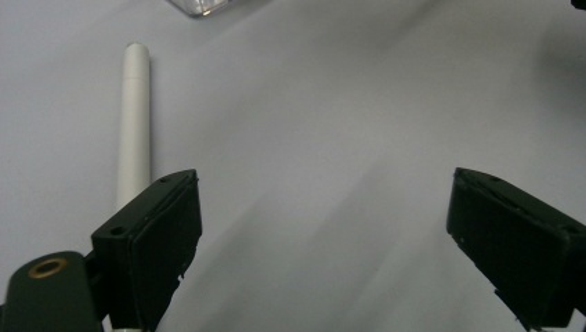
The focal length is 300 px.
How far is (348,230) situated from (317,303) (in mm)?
31

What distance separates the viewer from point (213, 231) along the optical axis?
0.403ft

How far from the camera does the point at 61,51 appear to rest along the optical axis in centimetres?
17.5

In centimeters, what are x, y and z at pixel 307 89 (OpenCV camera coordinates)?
(0.8, -4.1, 16.1)

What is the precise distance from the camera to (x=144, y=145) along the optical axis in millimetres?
136

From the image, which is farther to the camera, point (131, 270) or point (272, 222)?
point (272, 222)

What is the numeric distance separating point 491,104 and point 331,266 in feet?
0.397

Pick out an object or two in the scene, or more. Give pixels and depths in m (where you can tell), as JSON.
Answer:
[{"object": "clear container", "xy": [201, 6]}, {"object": "white marker", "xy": [131, 125], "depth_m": 0.139}]

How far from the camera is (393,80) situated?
164mm

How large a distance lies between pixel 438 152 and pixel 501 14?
0.409ft

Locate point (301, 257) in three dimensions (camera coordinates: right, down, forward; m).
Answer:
(0.004, 0.036, 0.118)

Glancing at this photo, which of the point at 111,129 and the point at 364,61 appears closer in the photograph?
the point at 111,129

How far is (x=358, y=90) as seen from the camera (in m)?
0.160

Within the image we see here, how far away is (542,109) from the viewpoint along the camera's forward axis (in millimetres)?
154

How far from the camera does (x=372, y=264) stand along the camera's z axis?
11.6 cm

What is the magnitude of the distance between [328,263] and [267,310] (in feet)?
0.093

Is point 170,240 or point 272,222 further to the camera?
point 272,222

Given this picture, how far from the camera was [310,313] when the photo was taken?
108 mm
